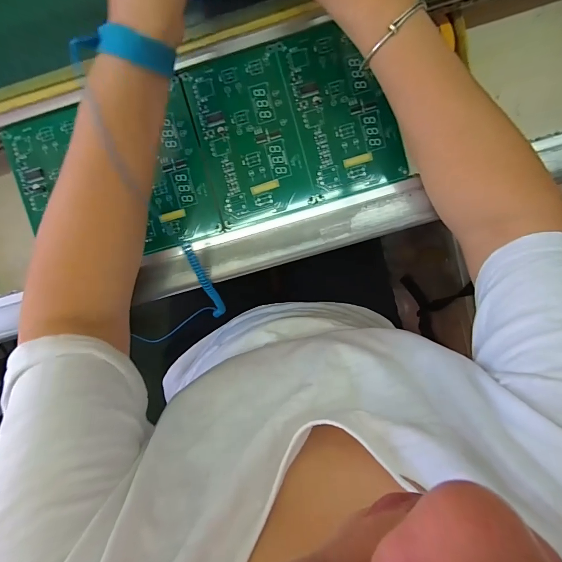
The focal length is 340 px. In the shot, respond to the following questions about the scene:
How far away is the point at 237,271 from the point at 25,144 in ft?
0.880

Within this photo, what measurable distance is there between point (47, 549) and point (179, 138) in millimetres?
346

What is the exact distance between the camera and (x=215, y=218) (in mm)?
371

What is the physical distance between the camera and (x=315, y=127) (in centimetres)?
36.1

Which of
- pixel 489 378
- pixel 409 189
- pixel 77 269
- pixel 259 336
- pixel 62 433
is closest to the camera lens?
pixel 62 433

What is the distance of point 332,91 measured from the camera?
1.176 ft

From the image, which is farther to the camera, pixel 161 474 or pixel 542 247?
pixel 542 247

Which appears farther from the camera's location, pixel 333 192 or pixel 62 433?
pixel 333 192

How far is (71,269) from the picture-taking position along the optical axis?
0.918 ft

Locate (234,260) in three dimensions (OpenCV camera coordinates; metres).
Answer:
(-0.049, -0.021, 0.359)

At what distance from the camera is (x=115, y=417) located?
0.831ft

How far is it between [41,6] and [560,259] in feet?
2.170

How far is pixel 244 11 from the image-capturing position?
13.99 inches

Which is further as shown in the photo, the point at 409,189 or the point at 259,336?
the point at 259,336

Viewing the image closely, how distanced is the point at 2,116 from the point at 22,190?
0.077 m

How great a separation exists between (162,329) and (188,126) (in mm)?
342

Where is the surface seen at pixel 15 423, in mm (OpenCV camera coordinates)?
(-179, 97, 232)

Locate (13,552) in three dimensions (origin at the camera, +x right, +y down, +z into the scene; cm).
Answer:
(-13.7, 13.9, 17.5)

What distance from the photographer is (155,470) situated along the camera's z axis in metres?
0.225

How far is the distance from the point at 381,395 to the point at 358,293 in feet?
2.800

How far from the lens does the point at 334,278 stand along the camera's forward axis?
1105 millimetres

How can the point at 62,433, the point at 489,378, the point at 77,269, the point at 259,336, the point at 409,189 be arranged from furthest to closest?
the point at 259,336 → the point at 409,189 → the point at 77,269 → the point at 489,378 → the point at 62,433

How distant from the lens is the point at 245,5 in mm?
356
